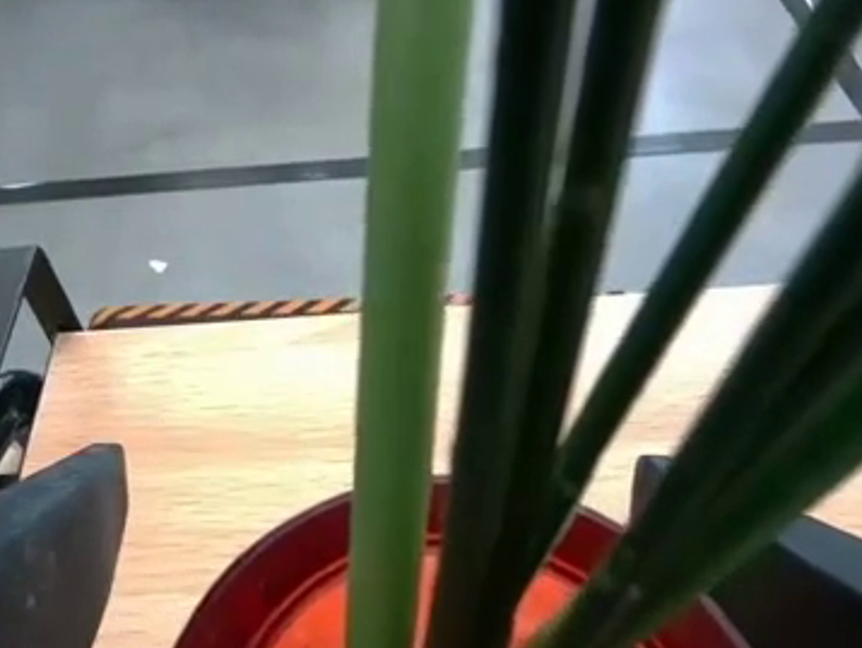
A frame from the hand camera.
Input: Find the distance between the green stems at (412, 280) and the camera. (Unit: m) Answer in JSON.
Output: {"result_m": 0.045}
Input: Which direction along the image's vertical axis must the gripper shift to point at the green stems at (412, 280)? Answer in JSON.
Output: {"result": "up"}
